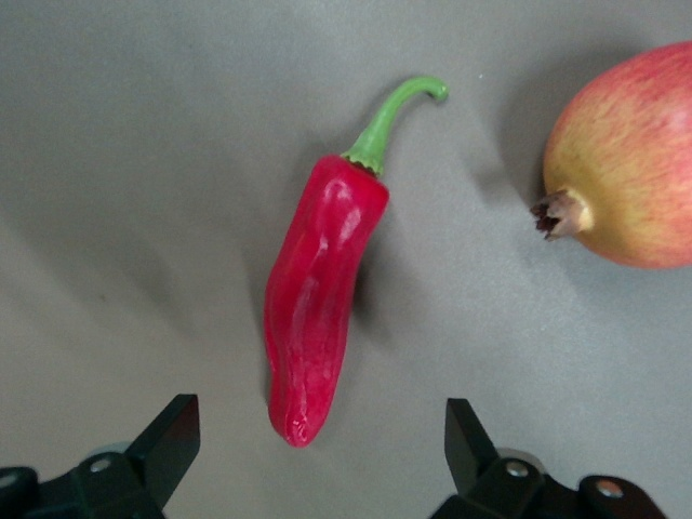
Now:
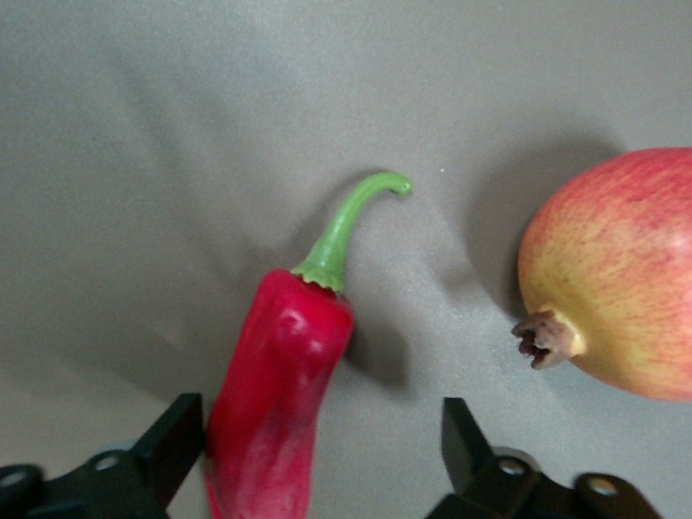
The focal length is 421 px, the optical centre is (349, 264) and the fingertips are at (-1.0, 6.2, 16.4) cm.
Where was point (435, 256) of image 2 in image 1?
[470, 156]
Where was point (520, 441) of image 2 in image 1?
[539, 330]
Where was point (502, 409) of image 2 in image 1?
[524, 299]
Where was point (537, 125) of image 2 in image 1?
[572, 33]
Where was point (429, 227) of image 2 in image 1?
[466, 129]
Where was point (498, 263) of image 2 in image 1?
[528, 163]
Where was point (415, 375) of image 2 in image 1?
[447, 263]
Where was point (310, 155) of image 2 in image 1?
[365, 61]
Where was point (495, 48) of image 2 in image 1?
out of view
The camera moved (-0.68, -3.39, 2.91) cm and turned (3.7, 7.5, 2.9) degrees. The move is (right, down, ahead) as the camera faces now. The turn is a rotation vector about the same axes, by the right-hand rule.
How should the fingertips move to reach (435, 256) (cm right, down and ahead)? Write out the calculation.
In image 1: (470, 156)
Lens distortion: small
Corrected for the turn = (470, 156) rotated by (-3.7, -7.5, -2.9) degrees = (406, 183)
Disparity in y = 183 − 256 = -73 px
Pixels from centre = 183 − 264 = -81 px
Depth = (focal length × move down − pixels from centre × move ahead) / disparity = (421 × (-3.39) − (-81) × 2.91) / (-73) = (-1427.19 − (-235.71)) / (-73) = -1191.48 / (-73) = 16.3 cm
Right of the camera = (x − centre x) × depth / focal length = (435 − 349) × 16.3 / 421 = 3.3 cm
Down from the camera = (y − centre y) × depth / focal length = (256 − 264) × 16.3 / 421 = -0.3 cm
From the fingertips = (right, down, depth) − fingertips = (3.3, -0.3, 16.3) − (-1.0, 6.2, 16.4) = (4.3, -6.5, -0.1) cm
Between the fingers? no
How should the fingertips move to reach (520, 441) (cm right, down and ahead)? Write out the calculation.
In image 1: (539, 330)
Lens distortion: small
Corrected for the turn = (539, 330) rotated by (-3.7, -7.5, -2.9) degrees = (481, 346)
Disparity in y = 346 − 441 = -95 px
Pixels from centre = 346 − 264 = 82 px
Depth = (focal length × move down − pixels from centre × move ahead) / disparity = (421 × (-3.39) − 82 × 2.91) / (-95) = (-1427.19 − 238.62) / (-95) = -1665.81 / (-95) = 17.5 cm
Right of the camera = (x − centre x) × depth / focal length = (520 − 349) × 17.5 / 421 = 7.1 cm
Down from the camera = (y − centre y) × depth / focal length = (441 − 264) × 17.5 / 421 = 7.4 cm
From the fingertips = (right, down, depth) − fingertips = (7.1, 7.4, 17.5) − (-1.0, 6.2, 16.4) = (8.1, 1.2, 1.1) cm
Between the fingers? no
